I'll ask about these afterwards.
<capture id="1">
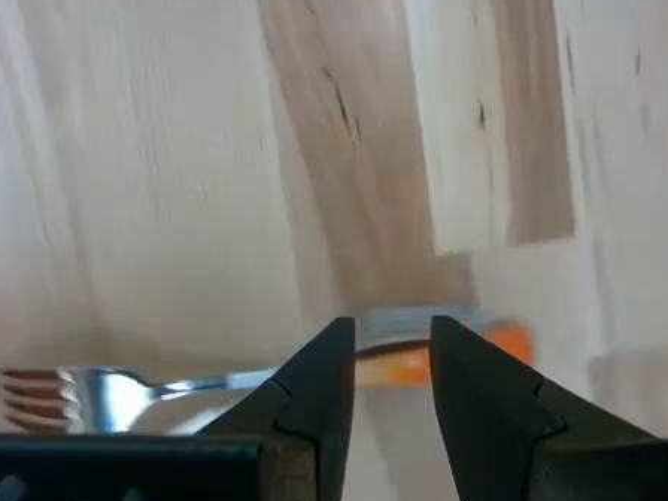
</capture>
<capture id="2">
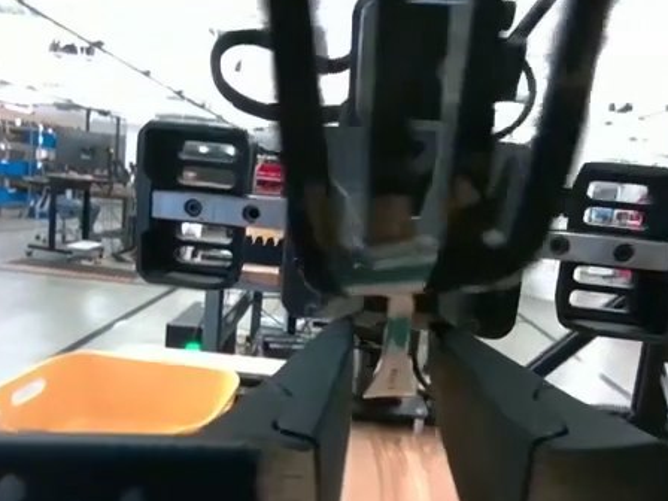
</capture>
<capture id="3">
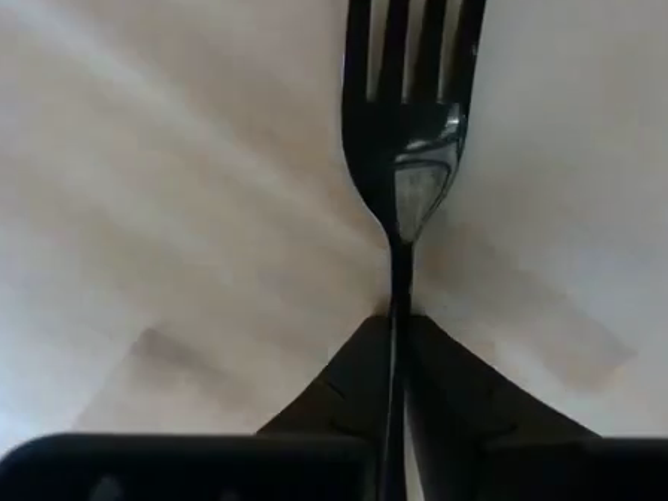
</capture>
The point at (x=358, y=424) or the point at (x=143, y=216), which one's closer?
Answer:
point at (x=358, y=424)
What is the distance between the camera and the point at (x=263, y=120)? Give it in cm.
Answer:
8.5
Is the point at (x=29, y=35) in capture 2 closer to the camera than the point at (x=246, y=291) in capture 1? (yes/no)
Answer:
no
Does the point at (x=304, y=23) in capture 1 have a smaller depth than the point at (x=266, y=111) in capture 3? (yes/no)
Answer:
no
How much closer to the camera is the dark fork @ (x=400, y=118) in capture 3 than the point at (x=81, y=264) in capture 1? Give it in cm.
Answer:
7.1
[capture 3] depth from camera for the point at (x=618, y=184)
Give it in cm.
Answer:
9.0
